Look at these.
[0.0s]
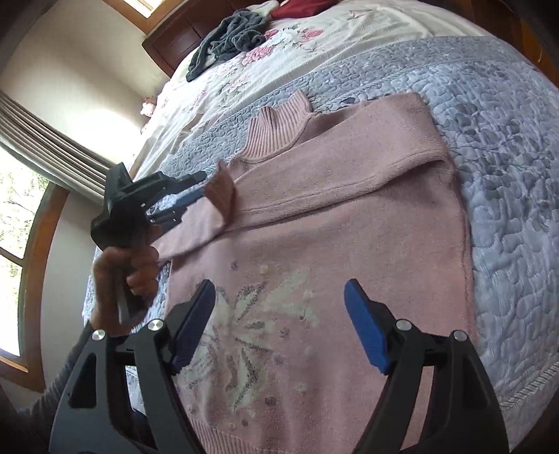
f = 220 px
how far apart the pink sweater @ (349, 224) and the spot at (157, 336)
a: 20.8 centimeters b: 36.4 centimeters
a: 20.8 centimeters
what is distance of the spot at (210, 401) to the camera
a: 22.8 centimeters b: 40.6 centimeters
a: 22.8 centimeters
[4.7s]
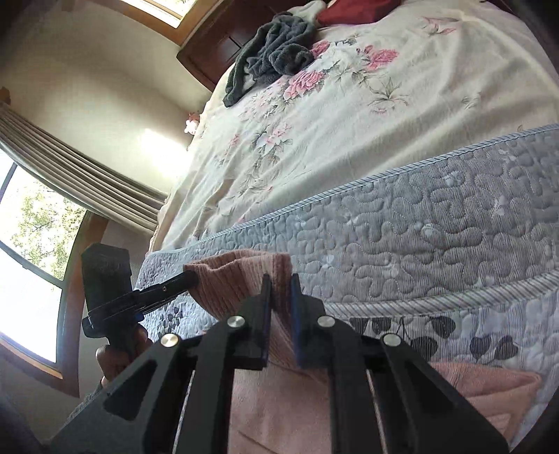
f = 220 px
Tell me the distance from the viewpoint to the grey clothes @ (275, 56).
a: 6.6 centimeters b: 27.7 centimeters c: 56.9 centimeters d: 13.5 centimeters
c: 56.9 centimeters
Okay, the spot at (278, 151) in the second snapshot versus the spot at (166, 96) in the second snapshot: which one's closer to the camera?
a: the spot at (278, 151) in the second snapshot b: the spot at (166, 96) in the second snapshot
a: the spot at (278, 151) in the second snapshot
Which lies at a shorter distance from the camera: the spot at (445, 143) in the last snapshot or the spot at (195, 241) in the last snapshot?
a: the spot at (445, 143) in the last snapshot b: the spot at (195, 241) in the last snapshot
a: the spot at (445, 143) in the last snapshot
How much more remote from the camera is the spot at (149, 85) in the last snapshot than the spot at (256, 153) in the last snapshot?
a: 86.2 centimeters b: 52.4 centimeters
a: 86.2 centimeters
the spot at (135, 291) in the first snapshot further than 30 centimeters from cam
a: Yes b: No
b: No
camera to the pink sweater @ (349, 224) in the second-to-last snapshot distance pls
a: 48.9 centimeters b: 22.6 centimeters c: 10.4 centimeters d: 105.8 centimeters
b: 22.6 centimeters
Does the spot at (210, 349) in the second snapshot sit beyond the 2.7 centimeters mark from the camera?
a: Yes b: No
a: Yes
